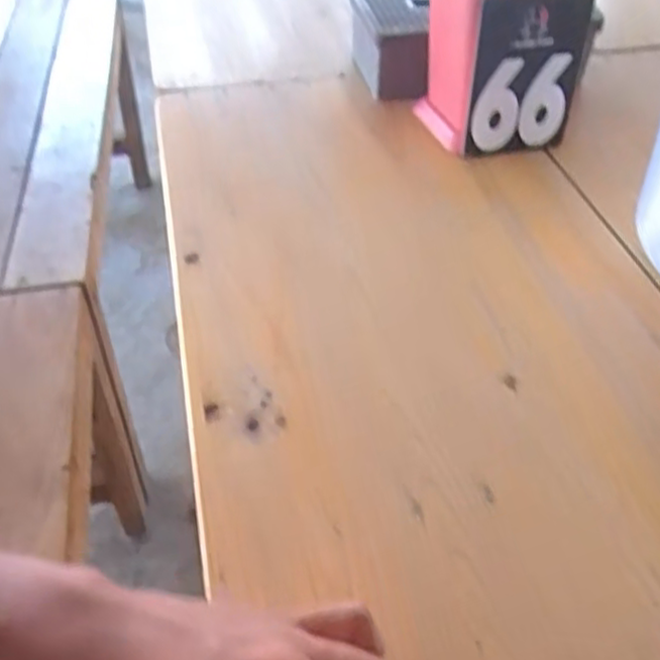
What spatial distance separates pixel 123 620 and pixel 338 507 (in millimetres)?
134

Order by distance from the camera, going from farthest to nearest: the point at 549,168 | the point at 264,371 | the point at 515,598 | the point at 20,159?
the point at 20,159, the point at 549,168, the point at 264,371, the point at 515,598

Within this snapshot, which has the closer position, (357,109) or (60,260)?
(357,109)

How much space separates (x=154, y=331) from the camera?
1.495 meters

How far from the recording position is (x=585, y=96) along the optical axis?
694mm

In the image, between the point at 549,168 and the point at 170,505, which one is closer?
the point at 549,168

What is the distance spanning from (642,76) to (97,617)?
728 mm

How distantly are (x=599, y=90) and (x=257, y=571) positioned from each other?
1.938 feet

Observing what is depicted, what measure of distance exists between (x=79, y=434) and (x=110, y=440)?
0.302 meters

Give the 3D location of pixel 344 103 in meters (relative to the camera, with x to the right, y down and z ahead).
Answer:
(0.014, -0.222, 0.683)

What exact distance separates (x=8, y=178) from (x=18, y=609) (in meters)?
0.811

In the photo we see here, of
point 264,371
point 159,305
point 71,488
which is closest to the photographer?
point 264,371

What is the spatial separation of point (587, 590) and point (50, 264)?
723 mm

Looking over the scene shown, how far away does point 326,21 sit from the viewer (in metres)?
0.792

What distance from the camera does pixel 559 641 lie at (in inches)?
13.73

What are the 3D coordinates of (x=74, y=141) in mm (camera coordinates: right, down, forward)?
(-410, -302, 1120)

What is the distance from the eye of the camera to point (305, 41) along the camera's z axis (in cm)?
82.7

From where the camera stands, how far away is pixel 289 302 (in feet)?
1.641

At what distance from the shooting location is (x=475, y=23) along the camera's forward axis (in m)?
0.536

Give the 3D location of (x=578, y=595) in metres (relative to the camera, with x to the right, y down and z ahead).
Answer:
(0.125, 0.133, 0.365)

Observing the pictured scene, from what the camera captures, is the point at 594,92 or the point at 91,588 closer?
the point at 91,588

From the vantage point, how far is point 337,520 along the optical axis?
1.291 ft

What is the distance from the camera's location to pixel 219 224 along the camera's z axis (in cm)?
54.9
